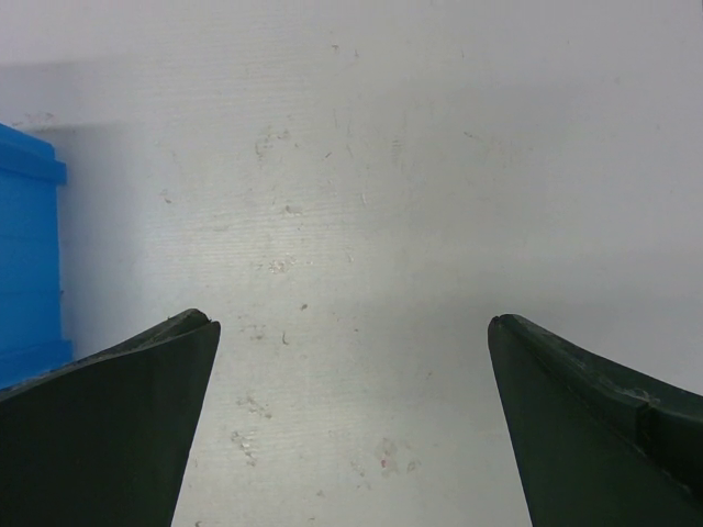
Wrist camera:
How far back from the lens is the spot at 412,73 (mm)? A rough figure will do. 358
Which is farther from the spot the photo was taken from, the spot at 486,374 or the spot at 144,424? spot at 486,374
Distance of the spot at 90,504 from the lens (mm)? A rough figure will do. 83
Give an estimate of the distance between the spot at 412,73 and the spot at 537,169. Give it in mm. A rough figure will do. 119
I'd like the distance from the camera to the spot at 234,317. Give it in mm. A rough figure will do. 363
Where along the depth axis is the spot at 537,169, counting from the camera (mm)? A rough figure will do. 353
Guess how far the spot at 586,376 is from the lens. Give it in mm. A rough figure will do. 91
